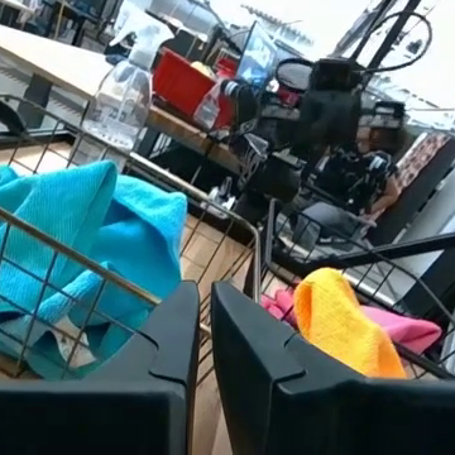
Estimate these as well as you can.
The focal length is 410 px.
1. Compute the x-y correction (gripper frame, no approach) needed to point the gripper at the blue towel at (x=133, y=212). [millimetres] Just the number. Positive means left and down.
+43, +48
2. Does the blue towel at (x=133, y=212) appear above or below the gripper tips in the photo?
above
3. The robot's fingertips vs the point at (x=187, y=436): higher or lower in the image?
higher
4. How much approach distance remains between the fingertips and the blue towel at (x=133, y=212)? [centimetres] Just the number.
24
